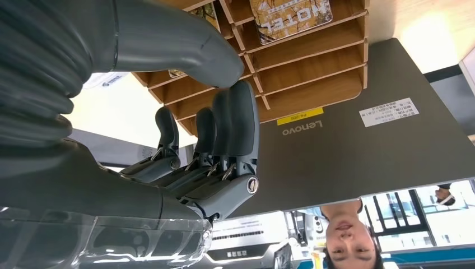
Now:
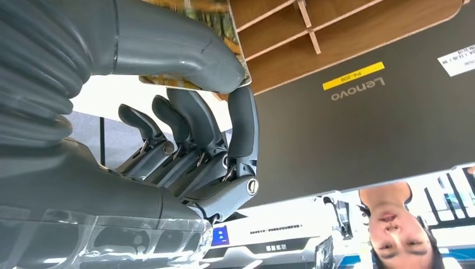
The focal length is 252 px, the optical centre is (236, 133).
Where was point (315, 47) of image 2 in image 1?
[266, 105]
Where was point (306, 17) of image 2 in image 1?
[259, 86]
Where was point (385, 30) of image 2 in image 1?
[316, 98]
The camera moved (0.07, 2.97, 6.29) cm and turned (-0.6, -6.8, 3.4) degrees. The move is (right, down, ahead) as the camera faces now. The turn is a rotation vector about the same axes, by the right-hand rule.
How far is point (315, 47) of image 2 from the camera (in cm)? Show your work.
In image 1: (266, 105)
Lens distortion: small
Without the rotation = (266, 105) rotated by (0.6, 6.8, -3.4) degrees = (295, 99)
Parallax in y = 99 - 47 = 52 px
Pixels from centre = 99 - 133 = -34 px
Depth = (focal length · move down - pixels from centre · move ahead) / parallax = (252 · 2.97 - (-34) · 6.29) / 52 = (748.44 - (-213.86)) / 52 = 962.3 / 52 = 18.5 cm
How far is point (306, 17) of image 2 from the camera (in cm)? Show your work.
In image 1: (259, 86)
Lens distortion: small
Without the rotation = (259, 86) rotated by (0.6, 6.8, -3.4) degrees = (287, 80)
Parallax in y = 80 - 17 = 63 px
Pixels from centre = 80 - 133 = -53 px
Depth = (focal length · move down - pixels from centre · move ahead) / parallax = (252 · 2.97 - (-53) · 6.29) / 63 = (748.44 - (-333.37)) / 63 = 1081.81 / 63 = 17.2 cm
